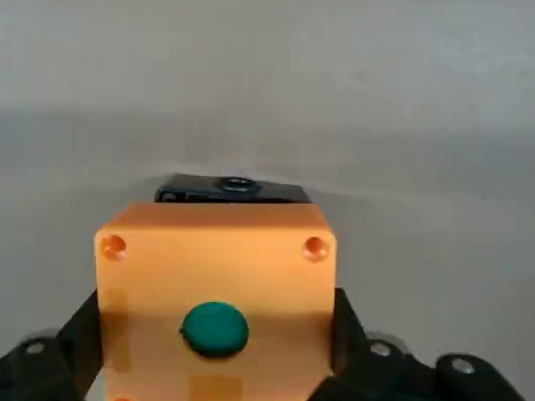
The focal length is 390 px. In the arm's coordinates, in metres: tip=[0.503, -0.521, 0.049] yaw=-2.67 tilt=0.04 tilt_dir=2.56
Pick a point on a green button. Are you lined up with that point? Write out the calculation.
Green button: pixel (213, 329)
Spot straight below the gripper: (222, 297)
Gap right in the picture ≈ -0.001 m
Gap up in the picture ≈ 0.005 m (as if seen from straight overhead; perspective puts the point's pixel below the landing spot)
Picture right, in the arm's axes = (cos(yaw), sin(yaw)) = (cos(-2.67), sin(-2.67)) = (-0.891, -0.454)
Picture up, in the arm's axes = (-sin(yaw), cos(yaw)) = (0.454, -0.891)
Move = gap right × picture right + gap up × picture up = -0.001 × (-0.891, -0.454) + 0.005 × (0.454, -0.891) = (0.003, -0.004) m
New position = tip + move = (0.503, -0.521) + (0.003, -0.004) = (0.506, -0.525) m
Length of the move = √(0.003² + (-0.004)²) = 0.005 m
Lined up (within 0.02 m)? 0.005 < 0.02, so yes
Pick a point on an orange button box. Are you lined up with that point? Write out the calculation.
Orange button box: pixel (213, 261)
Spot straight below the gripper: (222, 297)
Gap right in the picture ≈ -0.001 m
Gap up in the picture ≈ 0.027 m
Picture right, in the arm's axes = (cos(yaw), sin(yaw)) = (cos(-2.67), sin(-2.67)) = (-0.891, -0.454)
Picture up, in the arm's axes = (-sin(yaw), cos(yaw)) = (0.454, -0.891)
Move = gap right × picture right + gap up × picture up = -0.001 × (-0.891, -0.454) + 0.027 × (0.454, -0.891) = (0.013, -0.024) m
New position = tip + move = (0.503, -0.521) + (0.013, -0.024) = (0.516, -0.545) m
Length of the move = √(0.013² + (-0.024)²) = 0.027 m
Lined up (within 0.02 m)? 0.027 ≥ 0.02, so no
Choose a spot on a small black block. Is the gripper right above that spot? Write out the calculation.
Small black block: pixel (233, 189)
Spot straight below the gripper: (222, 297)
Gap right in the picture ≈ 0.004 m
Gap up in the picture ≈ 0.037 m
Picture right, in the arm's axes = (cos(yaw), sin(yaw)) = (cos(-2.67), sin(-2.67)) = (-0.891, -0.454)
Picture up, in the arm's axes = (-sin(yaw), cos(yaw)) = (0.454, -0.891)
Move = gap right × picture right + gap up × picture up = 0.004 × (-0.891, -0.454) + 0.037 × (0.454, -0.891) = (0.013, -0.035) m
New position = tip + move = (0.503, -0.521) + (0.013, -0.035) = (0.516, -0.556) m
Length of the move = √(0.013² + (-0.035)²) = 0.037 m
Lined up (within 0.02 m)? 0.037 ≥ 0.02, so no
